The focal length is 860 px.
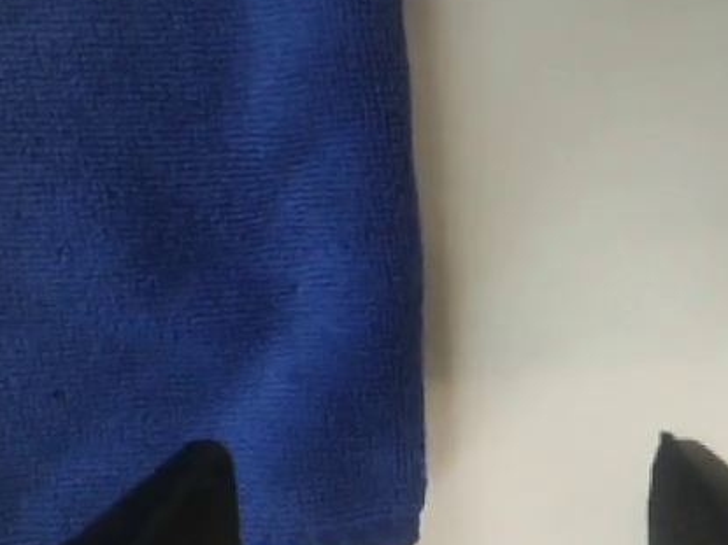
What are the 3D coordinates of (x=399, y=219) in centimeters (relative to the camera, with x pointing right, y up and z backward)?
(0.6, 0.9, -14.4)

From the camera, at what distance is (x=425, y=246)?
0.493 feet

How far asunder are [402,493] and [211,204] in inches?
2.34

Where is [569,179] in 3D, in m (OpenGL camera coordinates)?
(0.036, 0.016, -0.150)

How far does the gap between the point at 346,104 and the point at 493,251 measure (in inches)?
1.43

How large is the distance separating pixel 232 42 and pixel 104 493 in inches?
3.10

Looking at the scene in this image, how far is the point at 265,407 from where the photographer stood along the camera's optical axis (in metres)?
0.149

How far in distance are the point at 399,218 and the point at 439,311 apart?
0.019 m

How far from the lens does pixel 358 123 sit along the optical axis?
0.463ft

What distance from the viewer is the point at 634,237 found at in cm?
15.2

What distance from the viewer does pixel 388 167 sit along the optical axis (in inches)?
5.62

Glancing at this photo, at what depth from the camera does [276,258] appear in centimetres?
14.7

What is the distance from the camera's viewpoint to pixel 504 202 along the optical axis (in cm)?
15.0

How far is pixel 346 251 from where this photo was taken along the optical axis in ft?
0.472

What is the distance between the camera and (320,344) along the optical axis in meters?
0.146

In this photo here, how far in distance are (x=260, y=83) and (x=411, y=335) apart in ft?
0.160

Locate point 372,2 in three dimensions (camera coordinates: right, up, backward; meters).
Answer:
(0.001, 0.043, -0.139)

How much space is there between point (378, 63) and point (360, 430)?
6.1 centimetres
